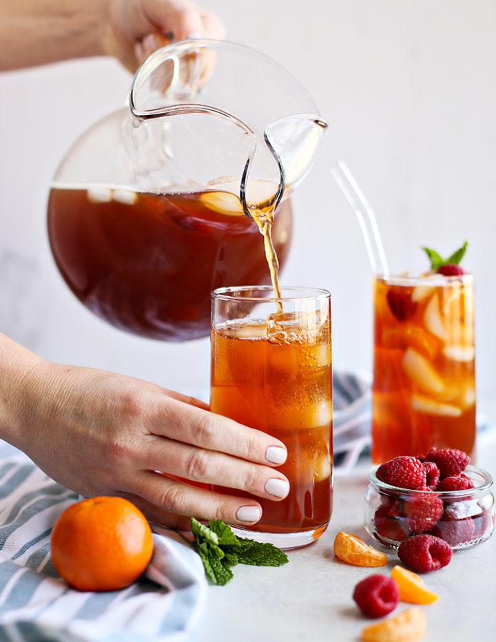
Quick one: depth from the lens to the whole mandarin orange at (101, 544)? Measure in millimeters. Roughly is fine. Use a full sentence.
The photo places the whole mandarin orange at (101, 544) at a depth of 589 mm.

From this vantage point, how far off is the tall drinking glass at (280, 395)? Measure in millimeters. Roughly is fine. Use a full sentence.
The tall drinking glass at (280, 395) is at a depth of 637 mm.

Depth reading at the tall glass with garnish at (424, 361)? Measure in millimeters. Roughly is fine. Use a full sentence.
The distance from the camera to the tall glass with garnish at (424, 361) is 756 mm.

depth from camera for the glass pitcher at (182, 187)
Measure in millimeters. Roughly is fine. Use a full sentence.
The distance from the camera to the glass pitcher at (182, 187) is 697 mm.

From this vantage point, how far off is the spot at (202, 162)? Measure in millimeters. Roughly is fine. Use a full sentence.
The depth of the spot at (202, 162) is 689 mm.

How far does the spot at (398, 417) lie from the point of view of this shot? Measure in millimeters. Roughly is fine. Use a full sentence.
The distance from the camera to the spot at (398, 417) is 765 mm.

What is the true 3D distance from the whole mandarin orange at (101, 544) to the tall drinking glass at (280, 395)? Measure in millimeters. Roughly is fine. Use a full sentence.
The straight-line distance between the whole mandarin orange at (101, 544) and the tall drinking glass at (280, 395) is 132 mm.

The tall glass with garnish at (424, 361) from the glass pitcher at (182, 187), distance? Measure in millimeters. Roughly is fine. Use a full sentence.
The Euclidean distance from the tall glass with garnish at (424, 361) to the glass pitcher at (182, 187) measures 205 mm.

